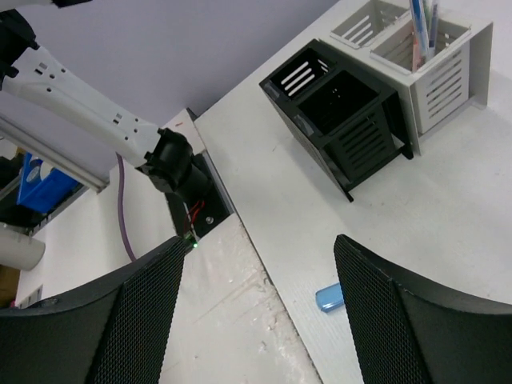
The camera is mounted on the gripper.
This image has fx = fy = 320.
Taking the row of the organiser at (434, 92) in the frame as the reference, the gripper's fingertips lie below it.
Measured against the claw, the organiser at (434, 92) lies right.
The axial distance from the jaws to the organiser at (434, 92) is 10 inches.
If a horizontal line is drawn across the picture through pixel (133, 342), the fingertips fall above it.
